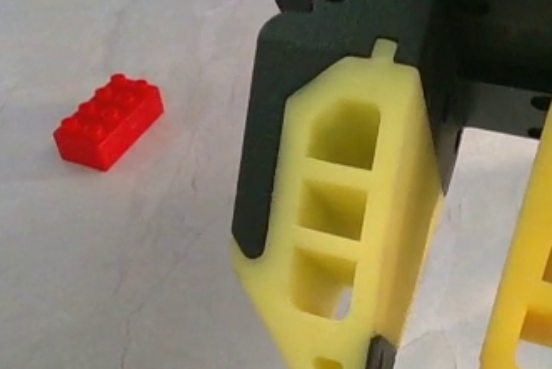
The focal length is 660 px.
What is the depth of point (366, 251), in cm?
10.0
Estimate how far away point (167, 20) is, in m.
0.493
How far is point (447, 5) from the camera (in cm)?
10.9
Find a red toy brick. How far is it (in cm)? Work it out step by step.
Pixel: (94, 137)
Edges: (68, 161), (147, 82)
Apparent span = √((147 − 68)² + (161 − 82)²) = 112 px
Physical span ≈ 6.7 cm
Depth = focal length × physical span ÷ apparent span = 660 × 6.7 ÷ 112 = 39.5 cm
